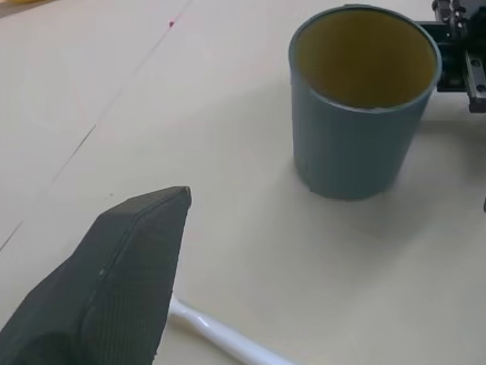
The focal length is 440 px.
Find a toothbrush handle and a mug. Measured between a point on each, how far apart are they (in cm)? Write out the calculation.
Toothbrush handle: pixel (254, 361), depth ≈ 22.3 cm
Mug: pixel (359, 118), depth ≈ 23.7 cm
Offset in the image plane ≈ 13.6 cm
Depth offset = 23.7 - 22.3 = 1.4 cm
Straight-line distance = √(offset in the image plane² + depth offset²) = √(13.6² + 1.4²) = 13.7 cm
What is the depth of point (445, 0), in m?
0.309
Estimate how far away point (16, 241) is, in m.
0.270
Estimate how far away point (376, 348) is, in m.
0.235
